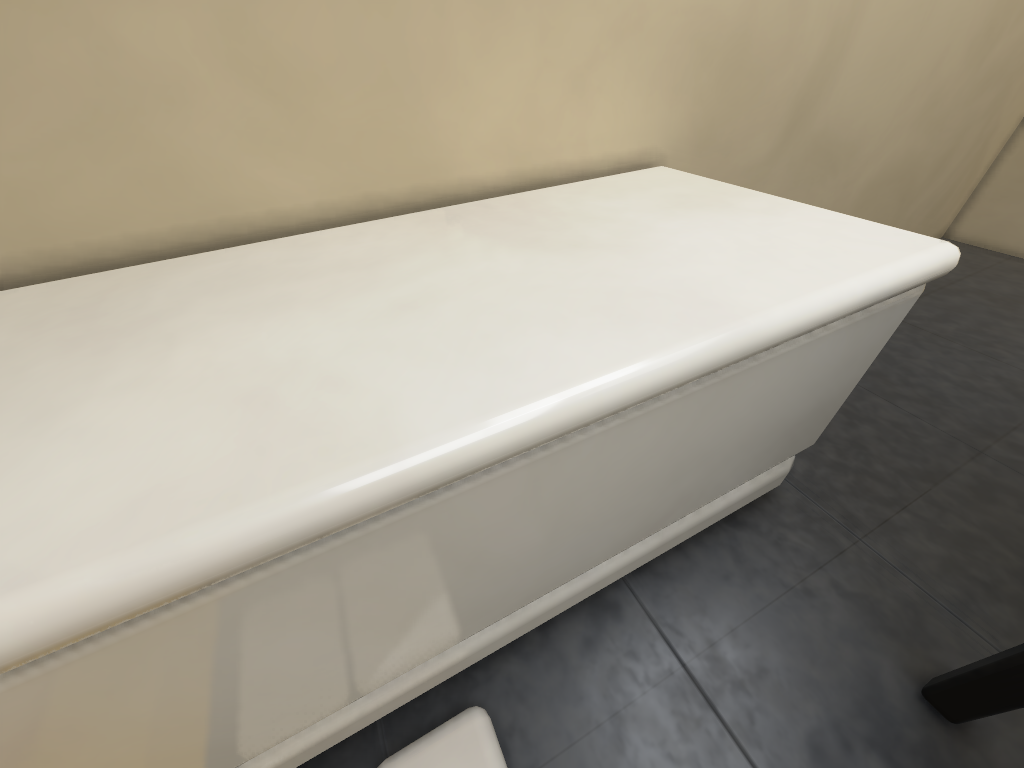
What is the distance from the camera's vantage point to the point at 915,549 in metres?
0.734

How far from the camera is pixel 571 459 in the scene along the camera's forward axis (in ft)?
1.204

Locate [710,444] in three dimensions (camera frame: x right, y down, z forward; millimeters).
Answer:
(256, 78, 500)

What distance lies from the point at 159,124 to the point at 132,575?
1.917 ft

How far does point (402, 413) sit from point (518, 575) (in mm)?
284

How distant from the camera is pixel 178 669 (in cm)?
29.0

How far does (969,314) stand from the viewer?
4.301 feet

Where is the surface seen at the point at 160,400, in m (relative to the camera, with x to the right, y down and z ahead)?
(-0.296, 0.014, 0.326)

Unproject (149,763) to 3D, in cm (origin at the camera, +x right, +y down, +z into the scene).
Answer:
(-32.4, 33.9, 34.7)

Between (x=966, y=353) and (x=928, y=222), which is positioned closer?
(x=966, y=353)

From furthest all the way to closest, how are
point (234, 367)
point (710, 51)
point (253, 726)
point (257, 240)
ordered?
point (710, 51), point (257, 240), point (253, 726), point (234, 367)

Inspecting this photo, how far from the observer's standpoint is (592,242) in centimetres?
54.2

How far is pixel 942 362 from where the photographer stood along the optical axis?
1.133 metres

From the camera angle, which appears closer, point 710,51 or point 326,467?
point 326,467

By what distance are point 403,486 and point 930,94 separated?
1857 millimetres

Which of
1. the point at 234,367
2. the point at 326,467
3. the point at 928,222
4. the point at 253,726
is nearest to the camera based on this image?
the point at 326,467

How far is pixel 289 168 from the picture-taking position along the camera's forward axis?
0.592 meters

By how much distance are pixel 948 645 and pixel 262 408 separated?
1.029m

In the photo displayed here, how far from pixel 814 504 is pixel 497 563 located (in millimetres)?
759

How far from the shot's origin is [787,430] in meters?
0.609

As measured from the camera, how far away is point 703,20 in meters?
0.740

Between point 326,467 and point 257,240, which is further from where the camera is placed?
point 257,240

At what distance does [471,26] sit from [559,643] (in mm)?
987
